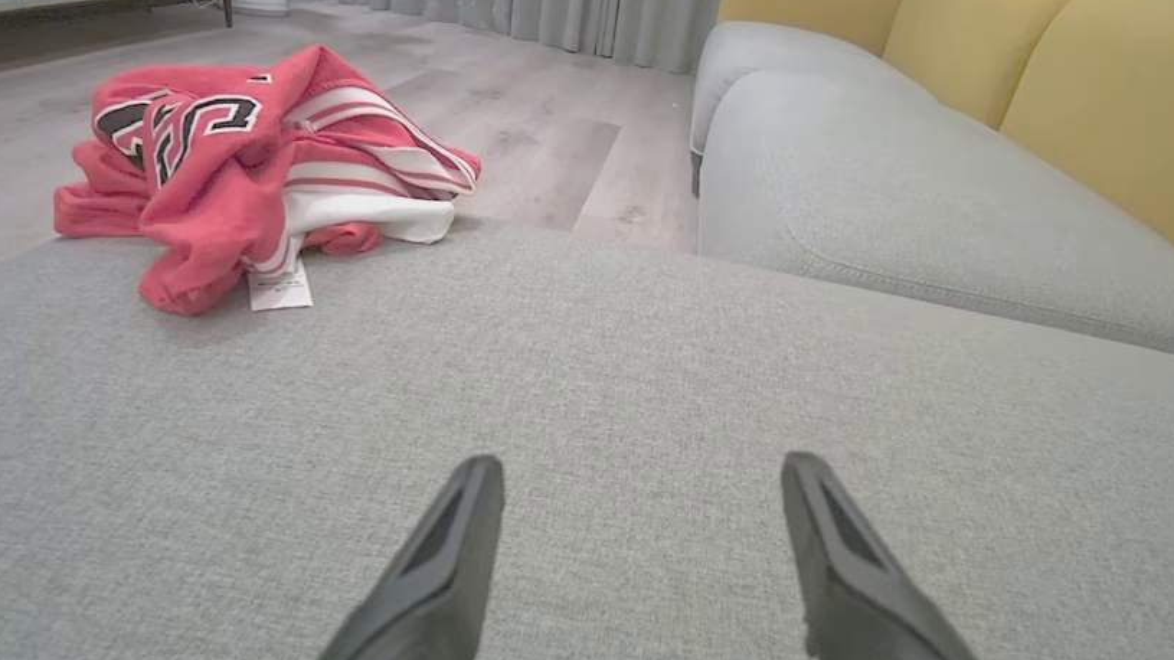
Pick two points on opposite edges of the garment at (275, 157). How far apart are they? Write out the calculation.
Physical span ≈ 19.4 cm
Endpoints: (54, 225), (406, 117)
Apparent span = √((406 − 54)² + (225 − 117)²) = 368 px
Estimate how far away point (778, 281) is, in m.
0.447
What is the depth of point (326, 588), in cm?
19.7
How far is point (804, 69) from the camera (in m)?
1.543
